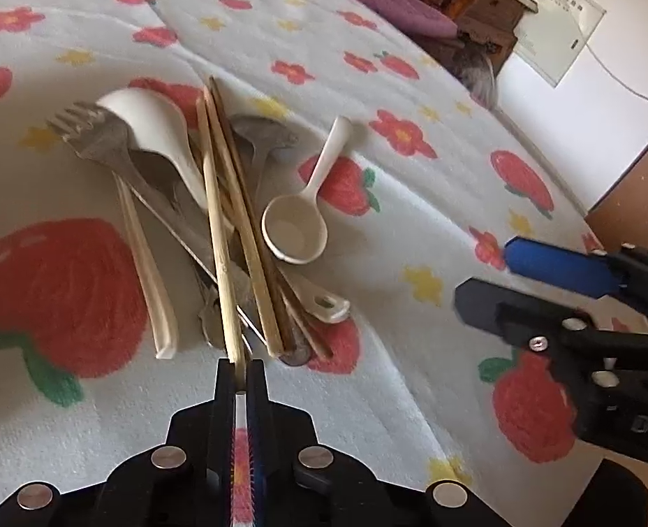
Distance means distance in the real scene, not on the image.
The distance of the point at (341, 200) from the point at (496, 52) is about 169.6cm.
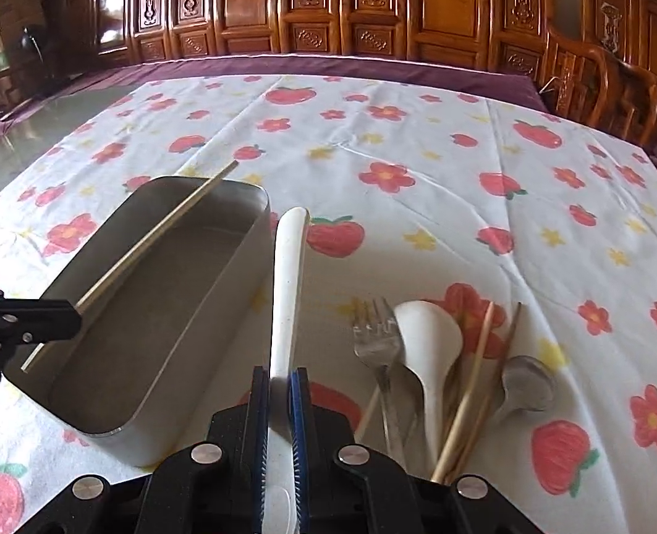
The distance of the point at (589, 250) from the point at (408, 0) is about 107.1cm.
